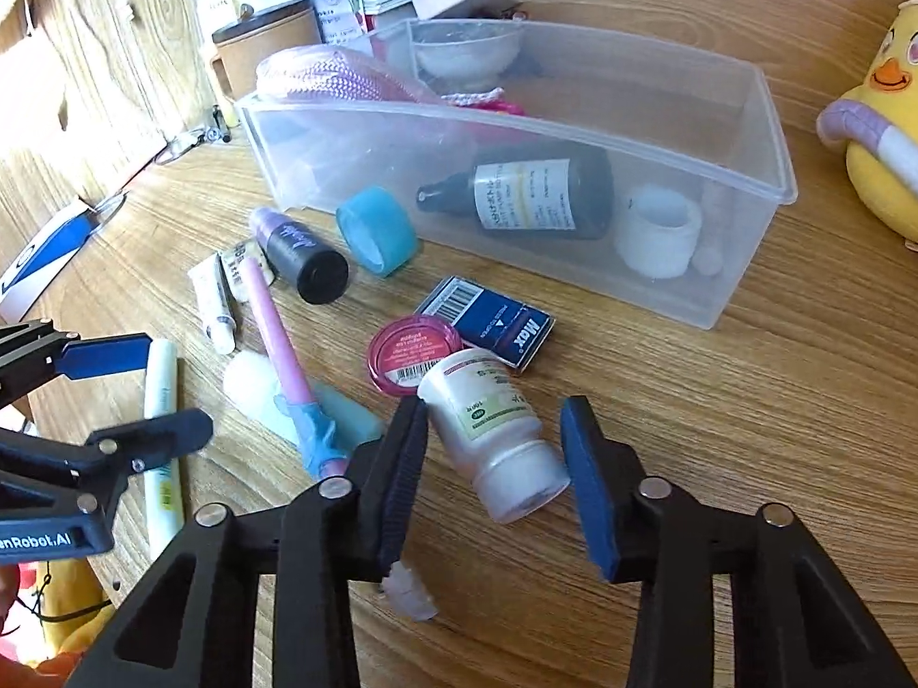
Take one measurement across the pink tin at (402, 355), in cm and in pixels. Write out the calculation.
Physical span ≈ 3.5 cm
Endpoints: (373, 383), (442, 320)
Span in the image = √((442 - 373)² + (383 - 320)²) = 93 px
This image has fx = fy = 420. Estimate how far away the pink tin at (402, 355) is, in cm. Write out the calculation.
Distance = focal length · physical span / span in the image = 420 · 3.5 / 93 = 15.8 cm
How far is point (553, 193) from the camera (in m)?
0.145
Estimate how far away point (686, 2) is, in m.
0.255
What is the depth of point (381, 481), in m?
0.080
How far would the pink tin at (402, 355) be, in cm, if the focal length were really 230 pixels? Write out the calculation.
Distance = focal length · physical span / span in the image = 230 · 3.5 / 93 = 8.7 cm
